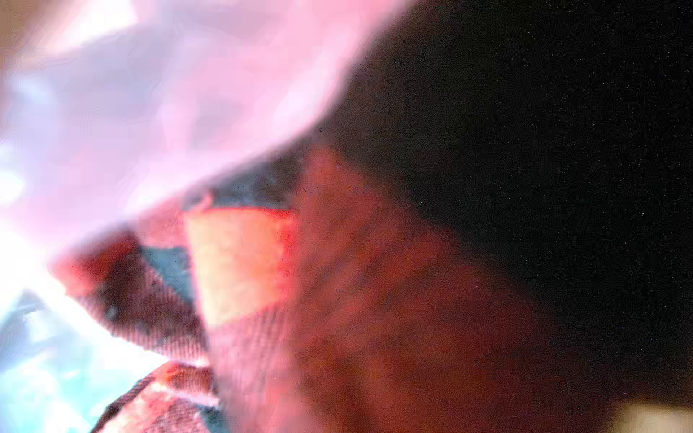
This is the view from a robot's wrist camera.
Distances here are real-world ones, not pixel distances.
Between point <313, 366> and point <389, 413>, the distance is 2.1 cm.
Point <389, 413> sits 4.8 cm from the camera.
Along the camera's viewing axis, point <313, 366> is 6.1 cm out.
